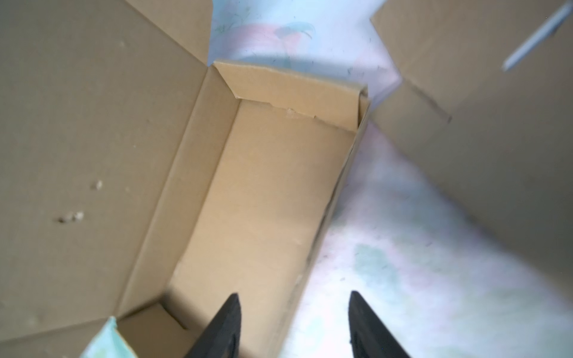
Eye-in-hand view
(1) Which sits further from the lens, point (490, 315) or point (178, 194)? Tell me briefly.
Solution: Farther: point (178, 194)
(2) Of point (429, 112) and point (67, 133), which lies nearer to the camera? Answer in a sentence.
Solution: The nearer one is point (67, 133).
(3) How far does the camera sit from point (502, 76)? No need to be exact. Tell me briefly.
Solution: 16 cm or so.
(4) How much is the distance from point (502, 76) to point (132, 20)? No need to be exact. Tell me briefly.
Solution: roughly 29 cm
(5) Distance of point (178, 194) relative to point (490, 315)? No need to be exact. Tell me briefly.
Solution: Somewhere around 29 cm.
